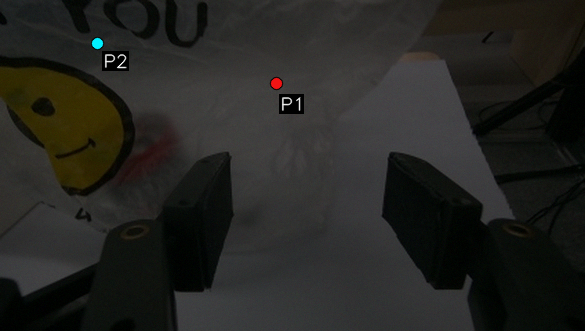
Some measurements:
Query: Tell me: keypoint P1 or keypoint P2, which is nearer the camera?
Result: keypoint P2
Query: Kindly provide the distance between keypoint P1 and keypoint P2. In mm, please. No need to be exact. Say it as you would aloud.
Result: one hundred seven millimetres
